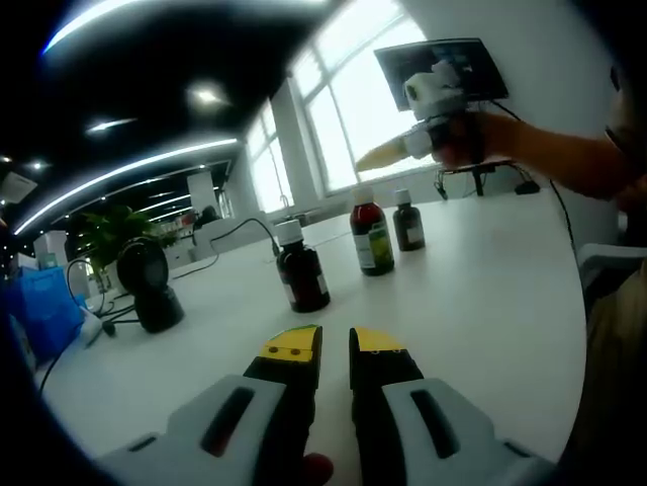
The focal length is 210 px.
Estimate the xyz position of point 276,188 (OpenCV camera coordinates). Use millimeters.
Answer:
(-765, -735, 2858)

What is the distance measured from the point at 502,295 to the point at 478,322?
0.161 feet

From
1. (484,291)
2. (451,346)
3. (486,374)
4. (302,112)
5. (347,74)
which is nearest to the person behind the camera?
(486,374)

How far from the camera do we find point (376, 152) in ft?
0.757

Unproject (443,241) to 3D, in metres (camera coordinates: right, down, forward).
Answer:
(0.207, 0.000, 0.356)

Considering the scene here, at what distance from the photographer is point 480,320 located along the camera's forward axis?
0.136 m

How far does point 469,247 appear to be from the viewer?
28.9 cm

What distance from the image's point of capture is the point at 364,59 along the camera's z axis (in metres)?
1.316

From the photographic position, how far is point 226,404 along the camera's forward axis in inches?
1.76

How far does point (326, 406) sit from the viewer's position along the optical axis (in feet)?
0.343

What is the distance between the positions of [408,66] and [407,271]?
3.298ft

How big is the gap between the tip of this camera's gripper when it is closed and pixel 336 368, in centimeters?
5.0

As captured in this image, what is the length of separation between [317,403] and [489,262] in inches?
9.94

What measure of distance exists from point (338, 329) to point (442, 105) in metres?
0.290

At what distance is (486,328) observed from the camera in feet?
0.403

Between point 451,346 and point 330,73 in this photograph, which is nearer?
point 451,346

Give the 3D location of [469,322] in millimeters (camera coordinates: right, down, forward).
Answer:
(115, 67, 141)

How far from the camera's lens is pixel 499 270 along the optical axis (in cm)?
19.1

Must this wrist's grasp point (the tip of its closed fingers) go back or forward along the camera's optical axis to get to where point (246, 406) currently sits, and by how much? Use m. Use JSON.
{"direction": "back", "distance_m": 0.077}

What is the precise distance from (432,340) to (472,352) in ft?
0.122

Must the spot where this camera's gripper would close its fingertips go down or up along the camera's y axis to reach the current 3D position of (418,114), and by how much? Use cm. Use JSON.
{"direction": "up", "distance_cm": 22.5}

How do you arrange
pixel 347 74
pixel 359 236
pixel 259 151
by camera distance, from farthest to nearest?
1. pixel 259 151
2. pixel 347 74
3. pixel 359 236

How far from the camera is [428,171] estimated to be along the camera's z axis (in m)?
1.317

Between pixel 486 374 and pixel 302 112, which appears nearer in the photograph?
pixel 486 374

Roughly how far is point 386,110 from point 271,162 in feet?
6.226

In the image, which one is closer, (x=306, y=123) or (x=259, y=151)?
(x=306, y=123)

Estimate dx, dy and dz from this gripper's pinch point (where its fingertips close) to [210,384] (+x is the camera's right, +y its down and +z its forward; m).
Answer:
(-0.105, 0.077, 0.012)
